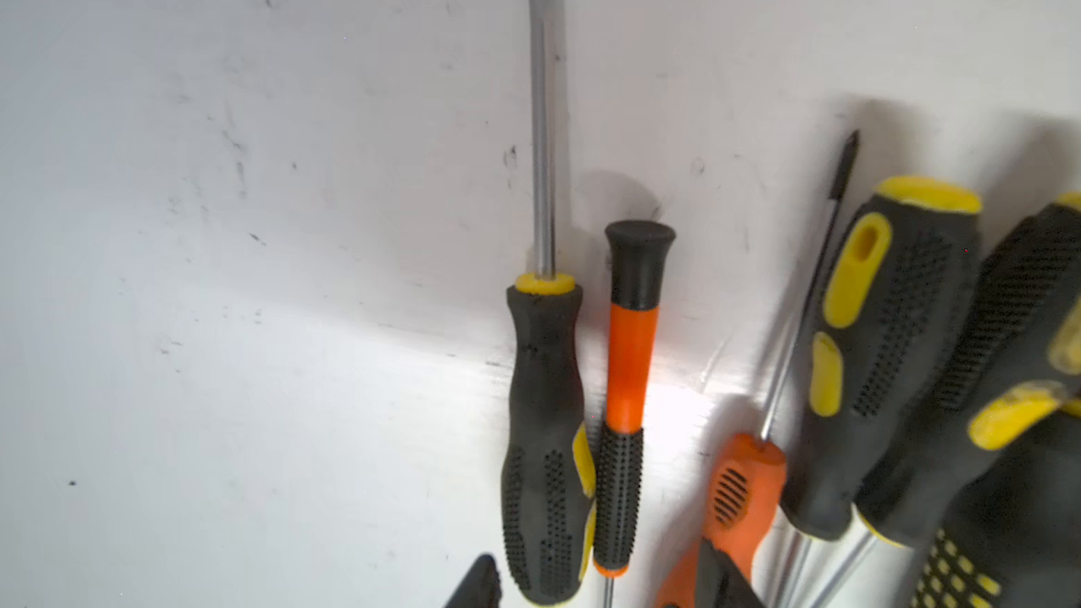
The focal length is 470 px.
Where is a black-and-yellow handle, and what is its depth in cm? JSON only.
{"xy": [890, 311], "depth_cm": 9.0}
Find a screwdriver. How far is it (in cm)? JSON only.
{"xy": [639, 238], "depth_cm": 10.0}
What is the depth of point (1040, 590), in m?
0.106
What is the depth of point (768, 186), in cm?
10.7
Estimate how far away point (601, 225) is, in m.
0.113
